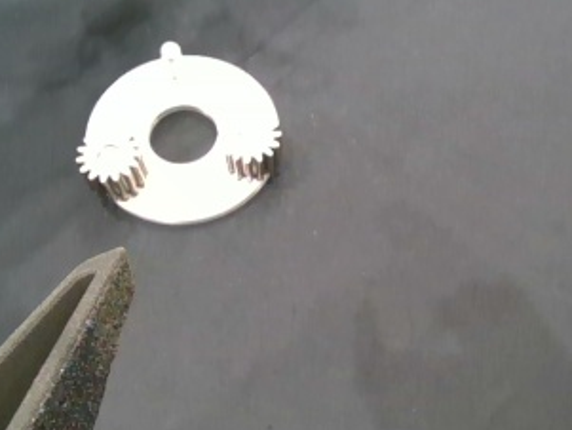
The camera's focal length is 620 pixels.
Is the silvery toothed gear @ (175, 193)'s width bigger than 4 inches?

yes

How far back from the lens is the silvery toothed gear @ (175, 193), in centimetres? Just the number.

42.6

